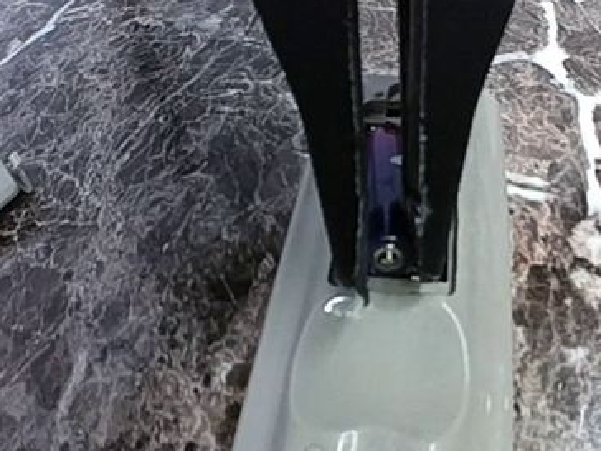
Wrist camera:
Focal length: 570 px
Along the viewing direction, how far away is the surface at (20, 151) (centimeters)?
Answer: The camera is 17.8 centimeters from the surface at (20, 151).
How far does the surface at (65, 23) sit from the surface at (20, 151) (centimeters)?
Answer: approx 8.9 centimeters
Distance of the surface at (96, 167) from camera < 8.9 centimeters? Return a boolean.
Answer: False
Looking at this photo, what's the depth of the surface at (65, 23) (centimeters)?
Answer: It's 23.5 centimeters away.
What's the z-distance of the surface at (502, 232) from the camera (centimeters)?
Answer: About 11.5 centimeters from the camera.
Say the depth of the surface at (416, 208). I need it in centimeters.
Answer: Around 8.8 centimeters.
